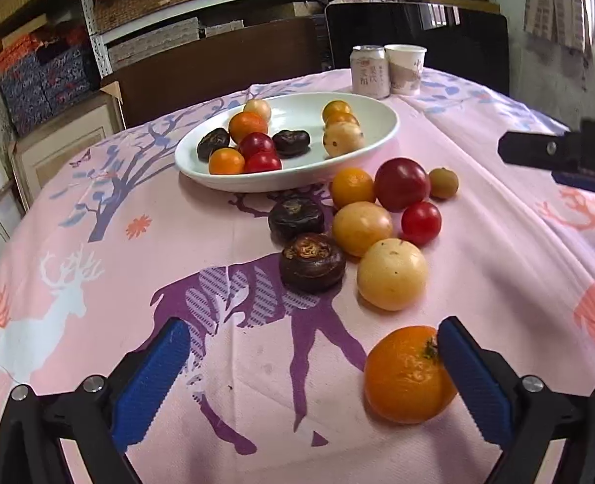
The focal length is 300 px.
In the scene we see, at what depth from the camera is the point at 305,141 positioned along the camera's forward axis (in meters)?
0.309

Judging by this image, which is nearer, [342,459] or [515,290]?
[342,459]

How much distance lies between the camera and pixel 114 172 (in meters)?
0.407

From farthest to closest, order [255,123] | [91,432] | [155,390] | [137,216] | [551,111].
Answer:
[551,111] > [255,123] > [137,216] > [155,390] > [91,432]

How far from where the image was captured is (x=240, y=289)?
7.97 inches

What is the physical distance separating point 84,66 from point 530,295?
5.026 feet

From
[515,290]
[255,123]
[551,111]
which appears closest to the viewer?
[515,290]

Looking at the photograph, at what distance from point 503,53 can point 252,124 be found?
1.540m

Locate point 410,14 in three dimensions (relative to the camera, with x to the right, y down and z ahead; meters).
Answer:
(0.450, -0.933, 0.925)

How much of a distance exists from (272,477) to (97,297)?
0.198 metres

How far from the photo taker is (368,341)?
0.159 metres

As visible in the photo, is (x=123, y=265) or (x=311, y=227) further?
(x=123, y=265)

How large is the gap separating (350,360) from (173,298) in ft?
0.426

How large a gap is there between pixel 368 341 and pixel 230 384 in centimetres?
8.0

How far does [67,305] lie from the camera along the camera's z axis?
0.687 feet

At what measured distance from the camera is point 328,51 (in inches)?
42.21

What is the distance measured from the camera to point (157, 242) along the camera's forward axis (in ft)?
0.837

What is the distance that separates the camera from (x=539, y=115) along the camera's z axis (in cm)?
33.4

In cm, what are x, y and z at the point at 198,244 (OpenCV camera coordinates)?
(-8.2, 0.2, 24.3)

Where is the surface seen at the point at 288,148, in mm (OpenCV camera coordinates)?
(-10, -97, 308)

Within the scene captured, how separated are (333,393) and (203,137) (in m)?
0.342

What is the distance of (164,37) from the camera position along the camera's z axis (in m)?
0.933
